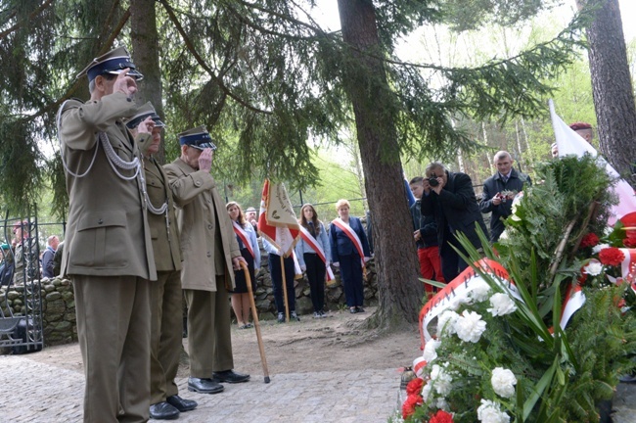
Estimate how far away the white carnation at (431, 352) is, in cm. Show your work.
Edge pixels: (434, 339), (427, 362)
Physical size ≈ 9.9 cm
Size in the image = √((434 − 427)² + (362 − 339)²) = 24 px
Focal length ≈ 730 px
Depth = focal length × physical size ÷ size in the image = 730 × 9.9 ÷ 24 = 301.1 cm
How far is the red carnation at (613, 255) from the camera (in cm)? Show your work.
Edge pixels: (598, 256), (625, 256)
Physical size ≈ 11.4 cm
Size in the image = 625 − 598 = 27 px
Depth = focal length × physical size ÷ size in the image = 730 × 11.4 ÷ 27 = 308.2 cm
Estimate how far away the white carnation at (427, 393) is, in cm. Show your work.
Edge pixels: (429, 381), (424, 401)
Physical size ≈ 8.1 cm
Size in the image = √((429 − 424)² + (401 − 381)²) = 21 px
Depth = focal length × physical size ÷ size in the image = 730 × 8.1 ÷ 21 = 281.6 cm
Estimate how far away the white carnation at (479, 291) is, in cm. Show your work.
Edge pixels: (479, 277), (479, 302)
Physical size ≈ 9.9 cm
Size in the image = 302 − 277 = 25 px
Depth = focal length × physical size ÷ size in the image = 730 × 9.9 ÷ 25 = 289.1 cm
